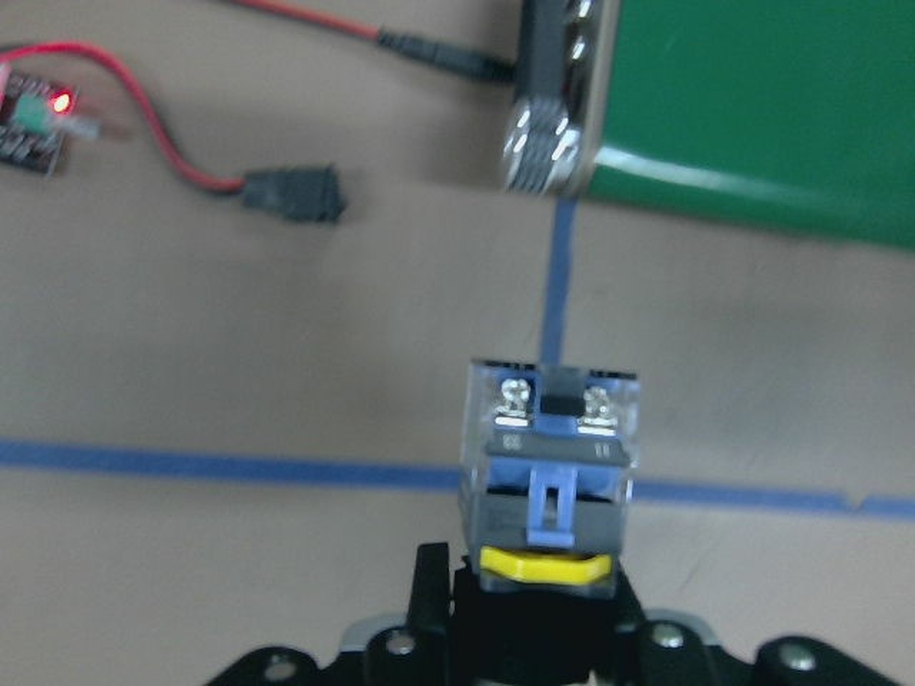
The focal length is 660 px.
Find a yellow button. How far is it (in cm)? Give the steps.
Pixel: (529, 568)
Edges: (481, 562), (610, 571)
Size in the image = √((610 − 481)² + (571 − 562)²) = 129 px
Real size ≈ 2.4 cm
Depth = focal length × real size ÷ size in the image = 660 × 2.4 ÷ 129 = 12.3 cm
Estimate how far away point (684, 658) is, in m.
0.107
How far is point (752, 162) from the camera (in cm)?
21.9
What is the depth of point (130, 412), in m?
0.258
